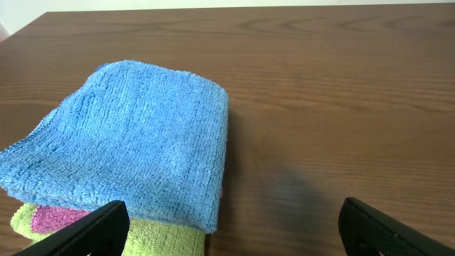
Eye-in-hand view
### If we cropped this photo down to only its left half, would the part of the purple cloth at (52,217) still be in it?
Yes

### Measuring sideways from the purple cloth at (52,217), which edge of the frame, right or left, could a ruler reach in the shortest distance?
Left

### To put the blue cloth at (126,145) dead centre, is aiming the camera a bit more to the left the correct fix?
Yes

